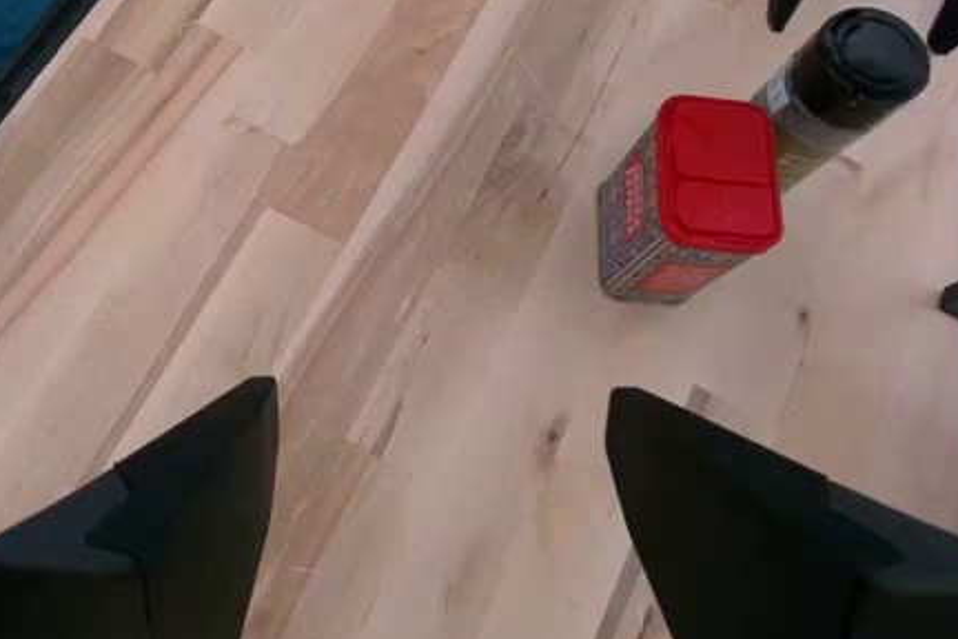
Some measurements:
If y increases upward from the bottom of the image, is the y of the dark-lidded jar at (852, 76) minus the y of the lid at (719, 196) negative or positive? positive
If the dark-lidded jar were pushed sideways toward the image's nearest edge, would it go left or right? right
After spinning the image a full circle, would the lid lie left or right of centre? right
